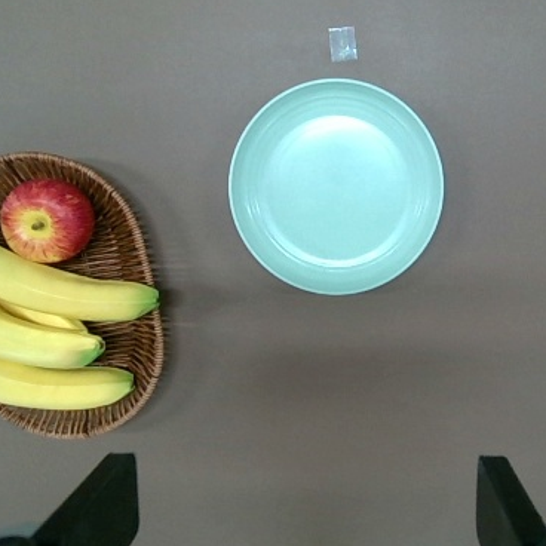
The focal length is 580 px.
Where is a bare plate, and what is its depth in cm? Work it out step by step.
Location: (337, 186)
Opposite edges: (229, 186), (444, 186)
Apparent size = 444 − 229 = 215 px
Physical size ≈ 19.7 cm
Depth = focal length × physical size / apparent size = 580 × 19.7 / 215 = 53.1 cm
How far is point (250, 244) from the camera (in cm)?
53.7
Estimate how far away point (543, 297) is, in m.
0.567
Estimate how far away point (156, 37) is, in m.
0.532
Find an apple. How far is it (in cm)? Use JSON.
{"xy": [46, 220], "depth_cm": 49.6}
